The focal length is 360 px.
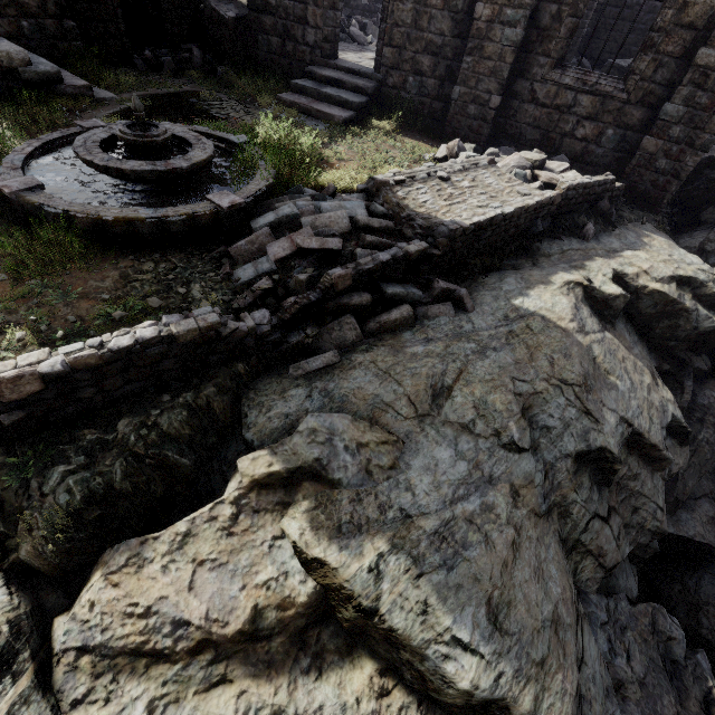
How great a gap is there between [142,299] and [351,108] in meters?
9.41

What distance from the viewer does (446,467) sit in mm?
3688

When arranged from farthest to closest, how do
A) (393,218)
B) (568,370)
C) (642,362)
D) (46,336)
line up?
(642,362)
(393,218)
(568,370)
(46,336)

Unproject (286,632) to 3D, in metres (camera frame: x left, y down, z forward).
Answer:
(0.60, 2.32, 3.01)

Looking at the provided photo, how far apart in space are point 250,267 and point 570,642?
558cm

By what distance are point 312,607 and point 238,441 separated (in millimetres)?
1781

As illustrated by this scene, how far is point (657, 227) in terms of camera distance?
30.6 ft

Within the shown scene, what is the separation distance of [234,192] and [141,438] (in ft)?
14.6

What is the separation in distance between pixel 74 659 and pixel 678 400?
1059cm

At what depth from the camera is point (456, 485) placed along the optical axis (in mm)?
3613

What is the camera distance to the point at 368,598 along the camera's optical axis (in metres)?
2.92

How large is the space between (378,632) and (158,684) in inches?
67.4

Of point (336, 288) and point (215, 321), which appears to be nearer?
point (215, 321)

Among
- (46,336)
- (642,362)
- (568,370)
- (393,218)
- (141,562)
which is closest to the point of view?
(141,562)

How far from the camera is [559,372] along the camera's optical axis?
491 centimetres

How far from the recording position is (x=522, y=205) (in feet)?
21.5

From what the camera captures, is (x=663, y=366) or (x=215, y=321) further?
(x=663, y=366)

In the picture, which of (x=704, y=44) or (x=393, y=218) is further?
(x=704, y=44)

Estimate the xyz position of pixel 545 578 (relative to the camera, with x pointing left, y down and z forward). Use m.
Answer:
(-1.87, 2.20, 3.56)

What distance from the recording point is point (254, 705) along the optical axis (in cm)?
277

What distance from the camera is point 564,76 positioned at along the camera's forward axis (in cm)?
903

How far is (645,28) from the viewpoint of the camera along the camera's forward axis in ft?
67.5

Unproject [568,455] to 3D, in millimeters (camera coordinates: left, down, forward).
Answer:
(-2667, 1238, 4527)
